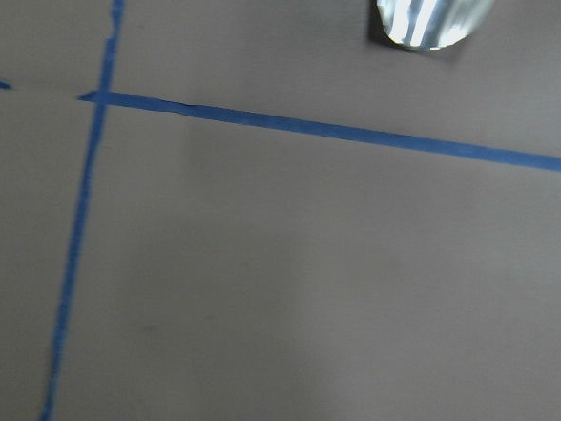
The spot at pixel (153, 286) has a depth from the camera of 34.1 cm.
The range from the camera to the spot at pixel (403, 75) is 32.9 cm.
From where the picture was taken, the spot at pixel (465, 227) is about 32.9 cm away.
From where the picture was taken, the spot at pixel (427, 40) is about 32.4 cm away.
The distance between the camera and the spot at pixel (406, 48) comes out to 32.8 cm.
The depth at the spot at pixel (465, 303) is 33.0 cm.
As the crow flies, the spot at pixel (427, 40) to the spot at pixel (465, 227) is 14.1 cm.
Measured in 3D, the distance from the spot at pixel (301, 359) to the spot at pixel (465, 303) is 12.9 cm.
